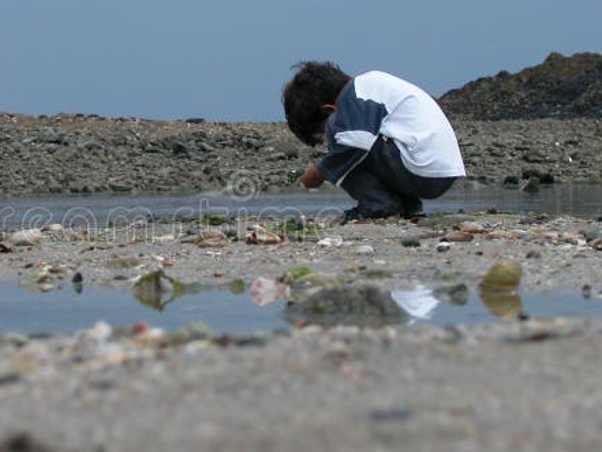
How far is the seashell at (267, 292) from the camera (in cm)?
582.0
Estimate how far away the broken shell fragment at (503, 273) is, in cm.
593.4
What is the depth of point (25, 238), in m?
8.625
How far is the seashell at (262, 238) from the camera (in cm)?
825.0
